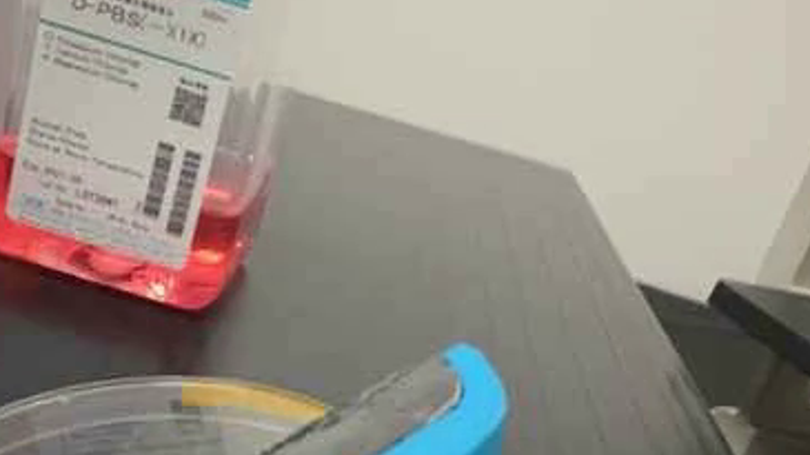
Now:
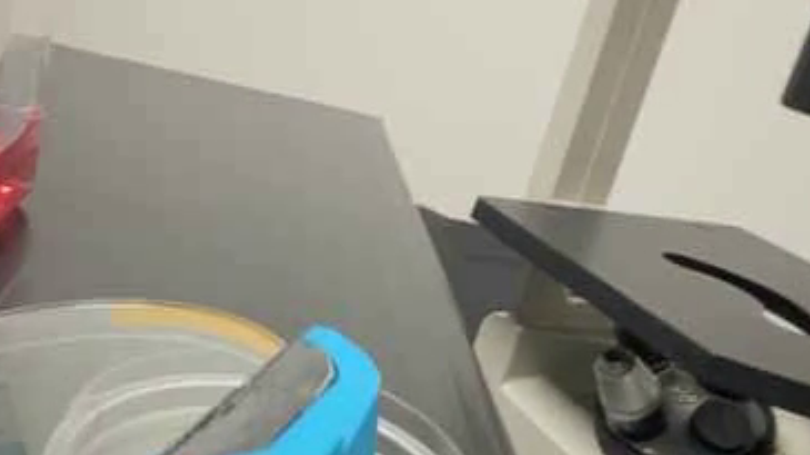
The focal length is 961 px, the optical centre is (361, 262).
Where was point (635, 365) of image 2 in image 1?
out of view
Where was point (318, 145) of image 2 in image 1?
[519, 201]
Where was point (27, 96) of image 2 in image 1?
[270, 149]
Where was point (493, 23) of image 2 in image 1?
[683, 73]
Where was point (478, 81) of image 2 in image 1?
[660, 133]
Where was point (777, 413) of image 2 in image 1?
out of view
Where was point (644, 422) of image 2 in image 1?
out of view
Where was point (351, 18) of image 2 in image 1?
[530, 61]
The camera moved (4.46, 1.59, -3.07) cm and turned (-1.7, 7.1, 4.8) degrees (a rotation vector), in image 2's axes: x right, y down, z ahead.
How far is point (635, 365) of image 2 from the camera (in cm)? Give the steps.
Same point in image 1: out of view, so can't triangulate
Depth by eye ≈ 39.5 cm
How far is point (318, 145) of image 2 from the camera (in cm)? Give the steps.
Same point in image 1: (519, 201)
Lens distortion: small
With the camera's turn undone = (519, 201) rotated by (1.7, -7.1, -4.8) degrees = (392, 165)
Parallax in x = 392 − 318 = 74 px
Pixels from centre = 392 − 361 = 31 px
Depth = (focal length × move right − pixels from centre × move ahead) ÷ parallax = (961 × 4.46 − 31 × (-3.07)) ÷ 74 = (4286.06 − (-95.17)) ÷ 74 = 4381.23 ÷ 74 = 59.2 cm
